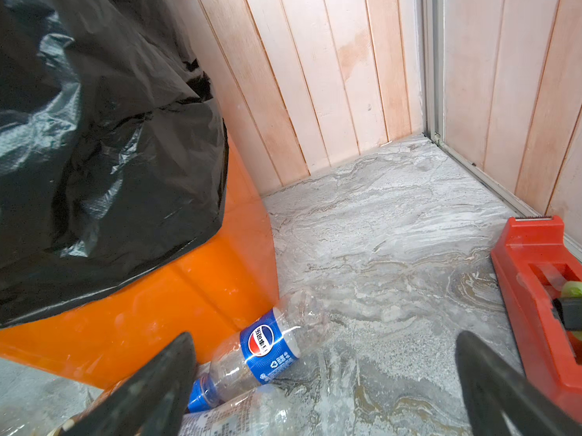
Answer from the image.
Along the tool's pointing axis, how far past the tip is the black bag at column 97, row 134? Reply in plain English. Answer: In the gripper's forward direction, the gap from the tips to the black bag measures 9.3 centimetres.
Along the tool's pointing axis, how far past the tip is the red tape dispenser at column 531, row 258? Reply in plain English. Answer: In the gripper's forward direction, the gap from the tips to the red tape dispenser measures 13.5 centimetres.
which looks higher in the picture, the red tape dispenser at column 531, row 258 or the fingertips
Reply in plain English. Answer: In the picture, the red tape dispenser at column 531, row 258 appears higher than the fingertips.
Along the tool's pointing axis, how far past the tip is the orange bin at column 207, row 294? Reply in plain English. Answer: In the gripper's forward direction, the gap from the tips to the orange bin at column 207, row 294 measures 13.1 centimetres.
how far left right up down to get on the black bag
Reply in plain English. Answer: Lining up the fingers on the black bag means moving them 13.0 centimetres left and 4.9 centimetres up.
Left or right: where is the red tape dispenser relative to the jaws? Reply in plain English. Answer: To grasp the red tape dispenser, the jaws have to slide right.
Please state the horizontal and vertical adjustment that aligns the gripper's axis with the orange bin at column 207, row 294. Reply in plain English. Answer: The in-plane displacement from the gripper axis to the orange bin at column 207, row 294 amounts to 11.2 centimetres left and 11.1 centimetres down.
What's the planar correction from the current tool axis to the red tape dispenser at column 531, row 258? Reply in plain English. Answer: The sideways and vertical offset from the gripper's axis to the red tape dispenser at column 531, row 258 is 20.3 centimetres right and 7.5 centimetres down.
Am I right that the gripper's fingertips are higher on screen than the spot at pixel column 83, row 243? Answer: No.
